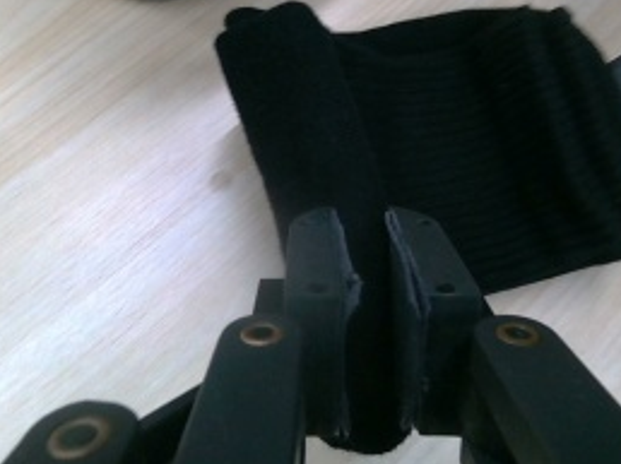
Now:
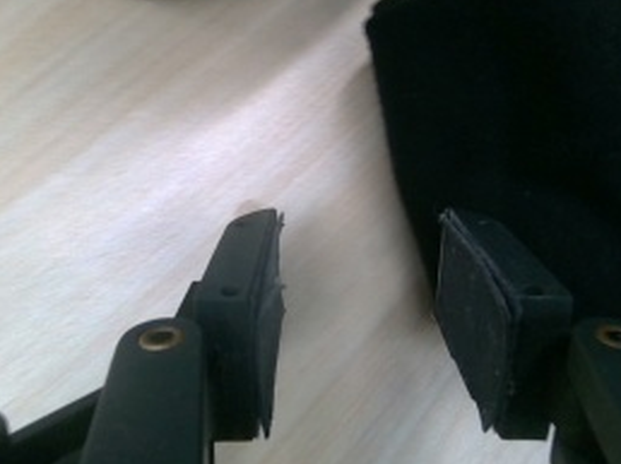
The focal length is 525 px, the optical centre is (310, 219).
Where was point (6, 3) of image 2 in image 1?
[24, 8]
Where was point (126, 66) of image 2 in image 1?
[122, 59]
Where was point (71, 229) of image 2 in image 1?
[72, 191]
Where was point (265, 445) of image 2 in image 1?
hidden
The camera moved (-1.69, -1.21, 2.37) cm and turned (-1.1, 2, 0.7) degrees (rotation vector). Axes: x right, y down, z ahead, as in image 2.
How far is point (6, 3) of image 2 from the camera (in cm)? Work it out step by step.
In image 1: (24, 8)
Lens distortion: small
Corrected for the turn = (24, 8) rotated by (1.1, -2, -0.7) degrees = (-5, -4)
Parallax in x = -5 − 6 = -11 px
Pixels from centre = -5 − 310 = -315 px
Depth = (focal length × move right − pixels from centre × move ahead) ÷ parallax = (525 × (-1.69) − (-315) × 2.37) ÷ (-11) = (-887.25 − (-746.55)) ÷ (-11) = -140.7 ÷ (-11) = 12.8 cm
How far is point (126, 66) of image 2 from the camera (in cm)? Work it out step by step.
In image 1: (122, 59)
Lens distortion: small
Corrected for the turn = (122, 59) rotated by (1.1, -2, -0.7) degrees = (98, 48)
Parallax in x = 98 − 126 = -28 px
Pixels from centre = 98 − 310 = -212 px
Depth = (focal length × move right − pixels from centre × move ahead) ÷ parallax = (525 × (-1.69) − (-212) × 2.37) ÷ (-28) = (-887.25 − (-502.44)) ÷ (-28) = -384.81 ÷ (-28) = 13.7 cm
